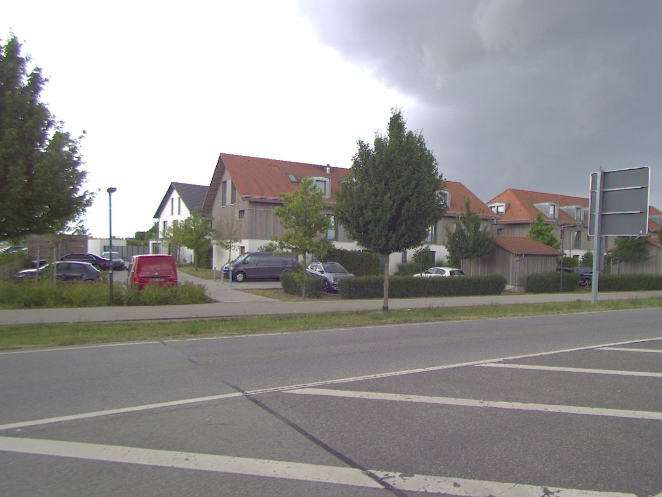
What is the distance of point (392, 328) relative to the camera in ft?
32.4

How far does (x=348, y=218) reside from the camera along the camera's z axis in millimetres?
16798

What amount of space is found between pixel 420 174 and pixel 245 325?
323 inches

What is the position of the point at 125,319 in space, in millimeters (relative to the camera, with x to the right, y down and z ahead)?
(-5870, 1959, 13288)

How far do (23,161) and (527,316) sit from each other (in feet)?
42.7

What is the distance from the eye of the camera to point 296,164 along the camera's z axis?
4323cm

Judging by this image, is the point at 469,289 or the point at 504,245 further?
the point at 504,245

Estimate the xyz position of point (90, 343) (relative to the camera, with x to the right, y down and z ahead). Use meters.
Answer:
(-3.99, 1.51, 7.70)

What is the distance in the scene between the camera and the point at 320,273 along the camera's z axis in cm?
2466

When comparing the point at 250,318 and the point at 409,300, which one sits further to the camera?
the point at 409,300

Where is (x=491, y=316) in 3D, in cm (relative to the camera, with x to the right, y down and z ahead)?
(427, 174, 1235)

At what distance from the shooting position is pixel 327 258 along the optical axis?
37.3m

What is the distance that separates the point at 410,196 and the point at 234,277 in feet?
59.1

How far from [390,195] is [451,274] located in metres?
11.6

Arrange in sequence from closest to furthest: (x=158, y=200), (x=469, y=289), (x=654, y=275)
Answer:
(x=469, y=289), (x=654, y=275), (x=158, y=200)

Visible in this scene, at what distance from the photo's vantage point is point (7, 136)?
32.0 feet

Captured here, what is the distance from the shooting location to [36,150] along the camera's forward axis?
35.7ft

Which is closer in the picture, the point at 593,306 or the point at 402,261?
the point at 593,306

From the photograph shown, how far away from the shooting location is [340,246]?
1483 inches

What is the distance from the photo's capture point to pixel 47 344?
7.59 m

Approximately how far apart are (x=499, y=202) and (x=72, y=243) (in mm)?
46220

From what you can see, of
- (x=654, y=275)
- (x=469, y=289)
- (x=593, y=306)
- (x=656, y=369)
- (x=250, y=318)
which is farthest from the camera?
(x=654, y=275)

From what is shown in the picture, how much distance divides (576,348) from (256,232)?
30.7 meters
